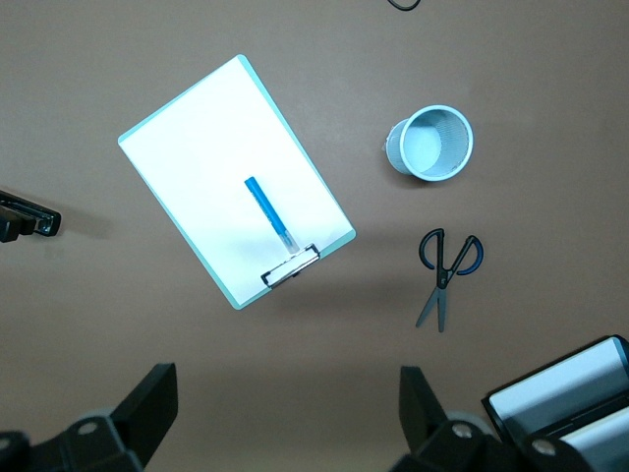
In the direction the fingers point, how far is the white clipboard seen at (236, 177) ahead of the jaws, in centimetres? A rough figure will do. 41 cm along the approach axis.
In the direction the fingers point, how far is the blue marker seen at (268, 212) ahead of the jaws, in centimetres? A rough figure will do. 40 cm along the approach axis.
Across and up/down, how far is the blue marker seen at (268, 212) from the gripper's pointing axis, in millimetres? It's 55 mm left and 50 mm up.
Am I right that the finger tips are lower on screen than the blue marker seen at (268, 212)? Yes.
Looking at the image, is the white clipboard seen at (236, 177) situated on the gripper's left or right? Left for the white clipboard seen at (236, 177).
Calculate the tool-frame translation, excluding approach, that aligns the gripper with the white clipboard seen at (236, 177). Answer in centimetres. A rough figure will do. Move 10 cm left and 10 cm up.
